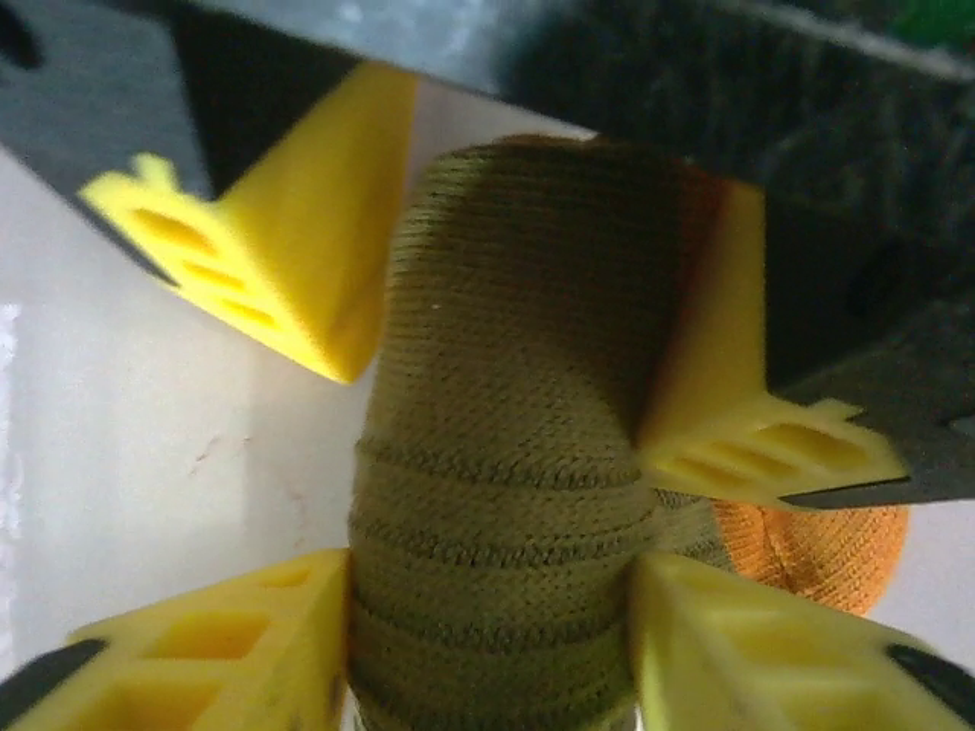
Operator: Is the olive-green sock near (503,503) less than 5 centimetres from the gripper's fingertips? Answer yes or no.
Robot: yes
